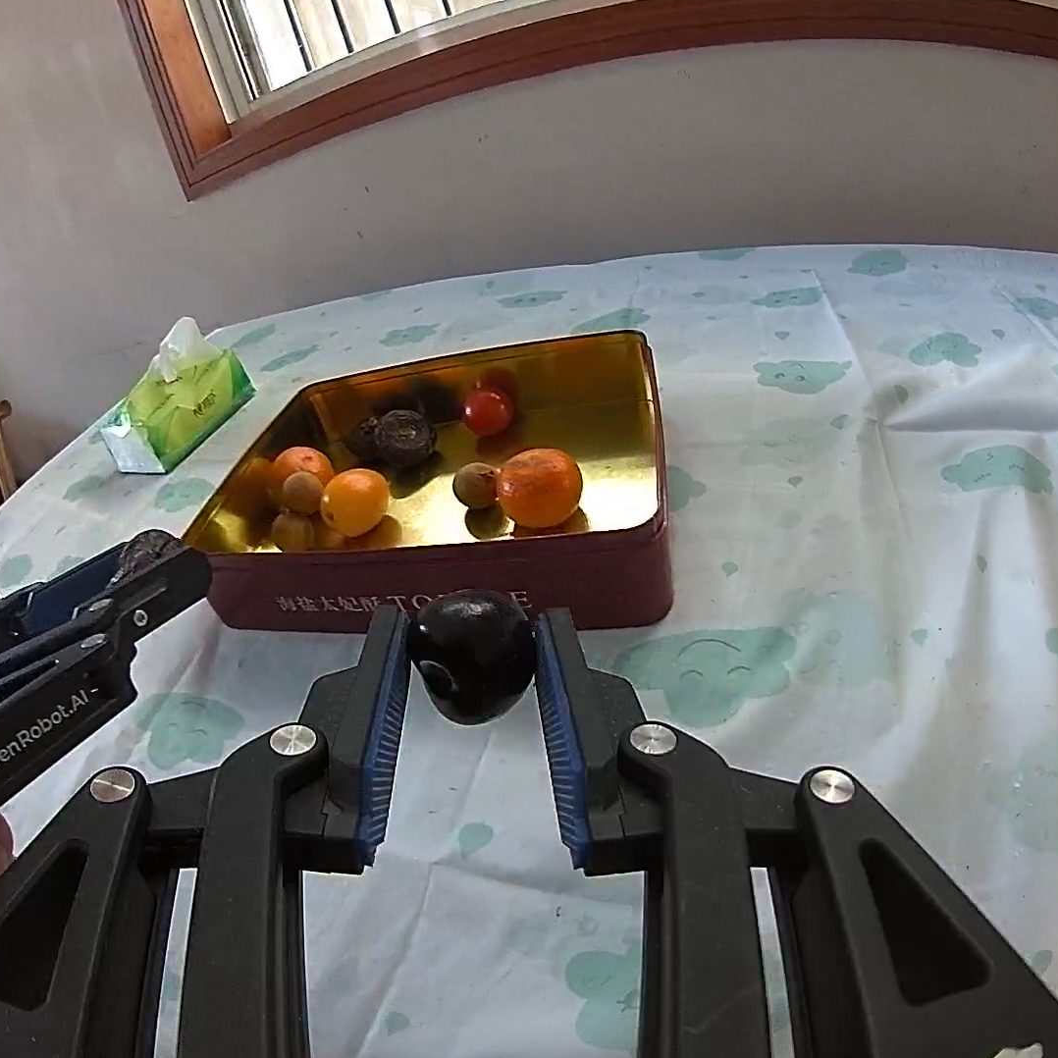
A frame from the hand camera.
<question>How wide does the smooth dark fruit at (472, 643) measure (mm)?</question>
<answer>23 mm</answer>
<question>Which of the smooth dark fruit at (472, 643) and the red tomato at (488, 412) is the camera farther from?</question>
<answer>the red tomato</answer>
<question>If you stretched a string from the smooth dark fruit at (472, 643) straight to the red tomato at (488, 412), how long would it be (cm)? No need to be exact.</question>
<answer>27 cm</answer>
